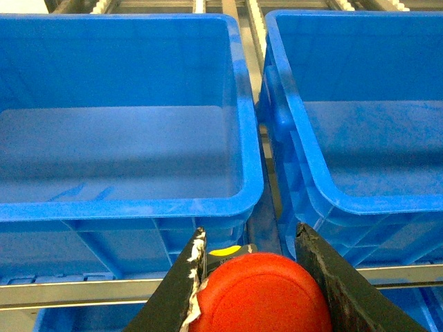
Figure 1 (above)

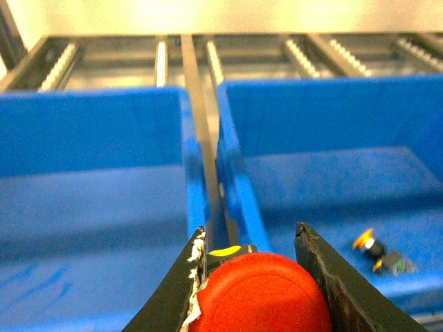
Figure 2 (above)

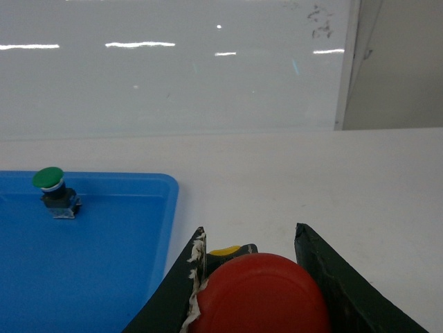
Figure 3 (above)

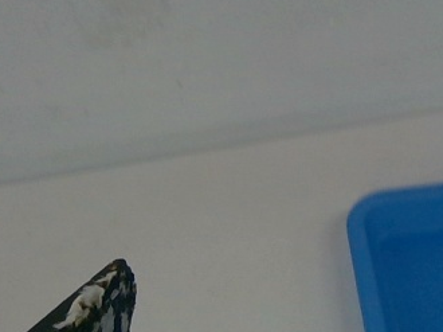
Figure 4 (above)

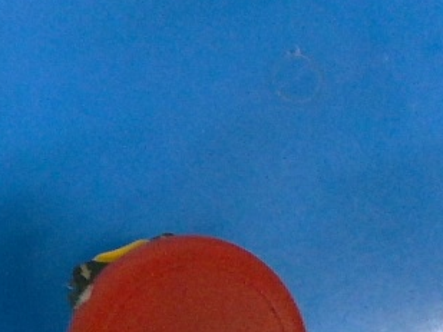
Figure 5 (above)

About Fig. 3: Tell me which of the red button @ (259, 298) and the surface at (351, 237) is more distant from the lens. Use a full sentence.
Depth comparison of the red button @ (259, 298) and the surface at (351, 237): the farther is the surface at (351, 237).
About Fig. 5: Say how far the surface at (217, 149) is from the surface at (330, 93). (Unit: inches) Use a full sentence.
From the surface at (217, 149) to the surface at (330, 93) it is 1.6 inches.
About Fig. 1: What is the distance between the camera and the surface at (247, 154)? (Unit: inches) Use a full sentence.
The z-distance from the camera to the surface at (247, 154) is 9.0 inches.
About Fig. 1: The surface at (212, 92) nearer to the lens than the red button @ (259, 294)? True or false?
False
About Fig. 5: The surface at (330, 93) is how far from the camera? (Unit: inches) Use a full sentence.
The surface at (330, 93) lies at roughly 7.3 inches from the camera.
